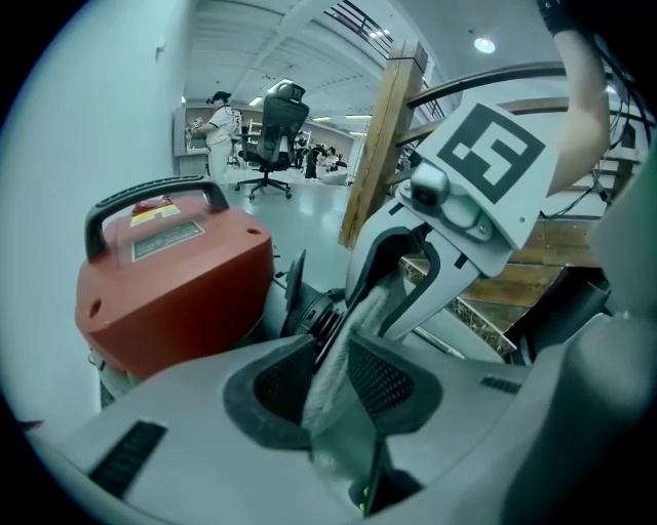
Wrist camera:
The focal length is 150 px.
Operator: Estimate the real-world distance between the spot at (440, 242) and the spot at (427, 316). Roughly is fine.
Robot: 6 centimetres.
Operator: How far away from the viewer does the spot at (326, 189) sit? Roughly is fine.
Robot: 261 centimetres.
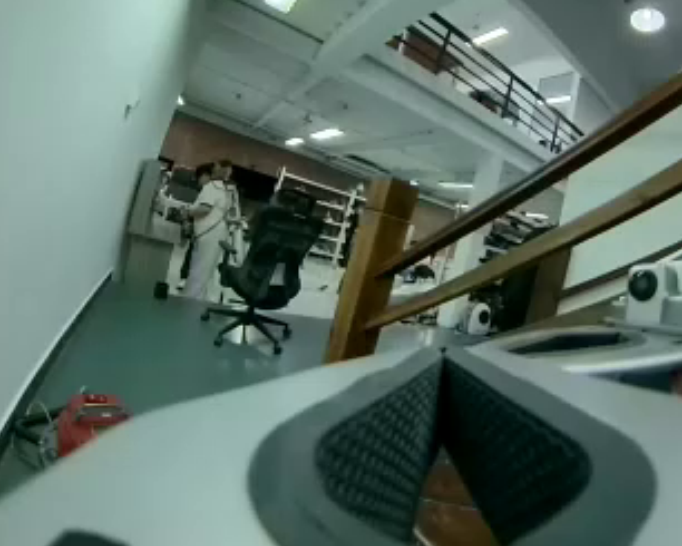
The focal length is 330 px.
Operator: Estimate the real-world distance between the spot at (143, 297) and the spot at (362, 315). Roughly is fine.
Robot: 214 centimetres.
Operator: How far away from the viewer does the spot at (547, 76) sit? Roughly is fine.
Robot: 469 centimetres.
